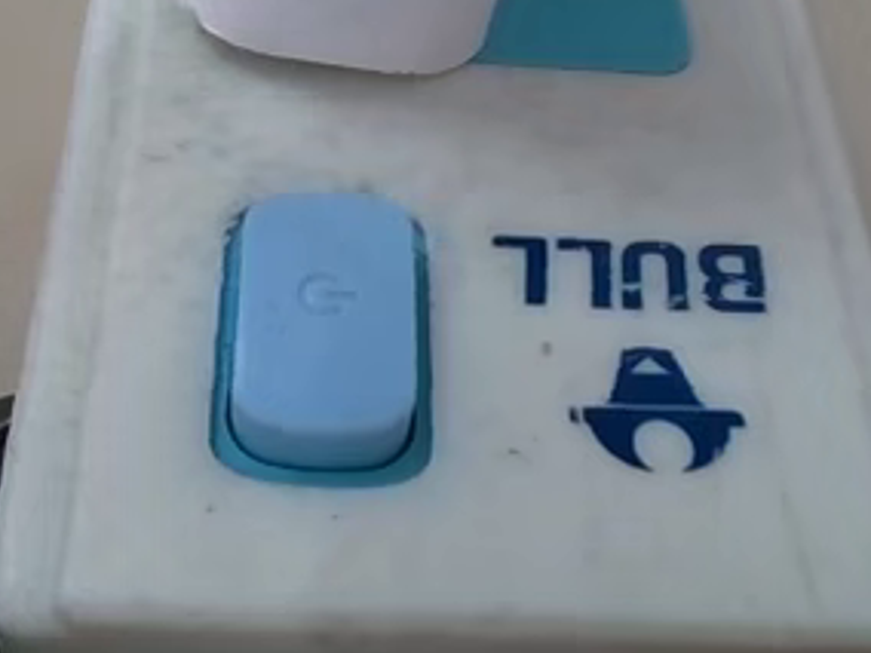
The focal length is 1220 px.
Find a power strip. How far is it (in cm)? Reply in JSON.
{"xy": [663, 556], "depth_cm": 6.7}
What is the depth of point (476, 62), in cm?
8.6
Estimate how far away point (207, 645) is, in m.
0.07
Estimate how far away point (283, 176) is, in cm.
8.0
